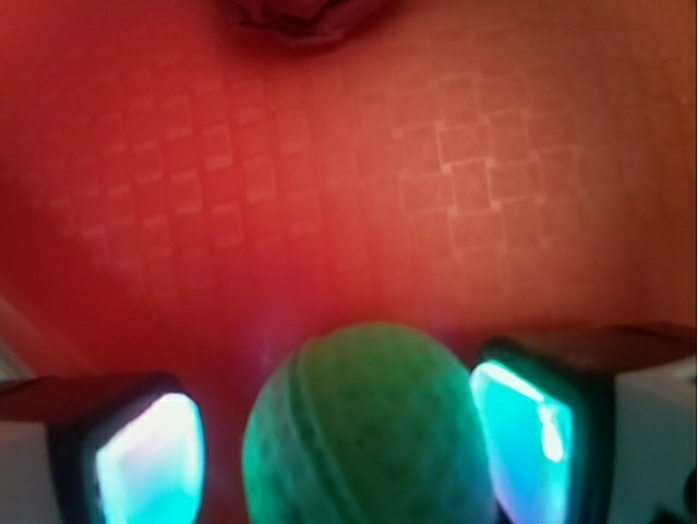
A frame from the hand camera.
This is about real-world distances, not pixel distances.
- need distance the point at (664, 263) to the point at (411, 170)
- About 54 millimeters, straight-line.
- Tell me the distance from the camera to the point at (411, 170).
- The depth is 71 millimeters.
- Checking: how far is the point at (479, 182) from the point at (178, 90)?
- It's about 66 millimeters.
- How far away does the point at (233, 440) sit from the point where this was shot?
- Estimated at 78 millimeters.
- How much distance separates the camera from the point at (664, 263)?
- The point at (664, 263) sits about 66 millimeters away.
- What's the distance between the point at (233, 440) and the point at (540, 181)?
- Just about 84 millimeters.
- Estimate how far from the lens the point at (178, 90) is.
- The camera is 76 millimeters from the point at (178, 90).
